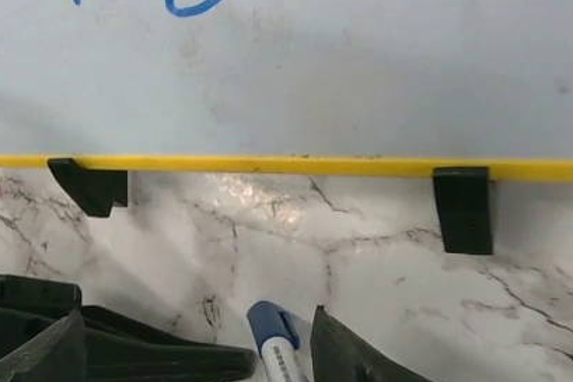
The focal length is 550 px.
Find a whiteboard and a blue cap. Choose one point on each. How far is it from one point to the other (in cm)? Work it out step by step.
Whiteboard: at (115, 42), depth ≈ 16.3 cm
Blue cap: at (268, 319), depth ≈ 19.7 cm
Difference in the image plane ≈ 9.9 cm
Depth difference = 19.7 − 16.3 = 3.4 cm
Straight-line distance = √(difference in the image plane² + depth difference²) = √(9.9² + 3.4²) = 10.5 cm
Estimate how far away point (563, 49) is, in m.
0.109
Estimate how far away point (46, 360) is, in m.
0.110
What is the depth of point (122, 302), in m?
0.258
